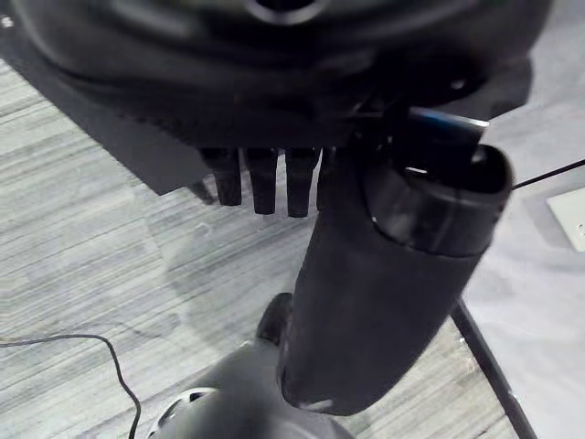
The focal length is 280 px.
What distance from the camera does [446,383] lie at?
2.224ft

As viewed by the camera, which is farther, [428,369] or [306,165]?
[428,369]

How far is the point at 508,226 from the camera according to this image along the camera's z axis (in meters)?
0.466

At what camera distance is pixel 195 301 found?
24.50 inches

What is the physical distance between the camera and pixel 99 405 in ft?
1.848

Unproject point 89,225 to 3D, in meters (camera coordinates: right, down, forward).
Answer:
(-0.483, -0.013, 0.619)

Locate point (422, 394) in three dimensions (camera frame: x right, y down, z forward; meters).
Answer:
(0.281, 0.391, 0.663)

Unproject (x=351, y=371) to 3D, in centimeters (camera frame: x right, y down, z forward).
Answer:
(1.3, 4.0, 7.9)

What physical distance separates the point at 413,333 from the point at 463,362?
2.594 feet

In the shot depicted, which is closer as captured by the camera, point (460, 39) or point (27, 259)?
point (460, 39)

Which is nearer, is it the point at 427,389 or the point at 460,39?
the point at 460,39

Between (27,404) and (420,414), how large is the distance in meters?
0.845

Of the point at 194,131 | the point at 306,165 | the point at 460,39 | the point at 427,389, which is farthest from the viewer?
the point at 427,389

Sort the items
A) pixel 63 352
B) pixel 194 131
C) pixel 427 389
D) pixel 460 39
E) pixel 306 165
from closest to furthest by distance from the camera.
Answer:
1. pixel 460 39
2. pixel 194 131
3. pixel 306 165
4. pixel 63 352
5. pixel 427 389

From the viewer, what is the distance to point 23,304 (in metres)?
0.574

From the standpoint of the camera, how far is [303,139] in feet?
0.214

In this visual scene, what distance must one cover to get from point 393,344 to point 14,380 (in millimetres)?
829

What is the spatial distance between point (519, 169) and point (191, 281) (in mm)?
648

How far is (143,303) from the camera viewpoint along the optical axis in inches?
23.90

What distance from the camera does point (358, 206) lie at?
0.055 metres

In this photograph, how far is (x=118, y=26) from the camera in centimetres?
4.1

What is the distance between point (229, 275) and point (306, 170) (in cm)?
57.5

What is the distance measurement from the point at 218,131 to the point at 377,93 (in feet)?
0.124
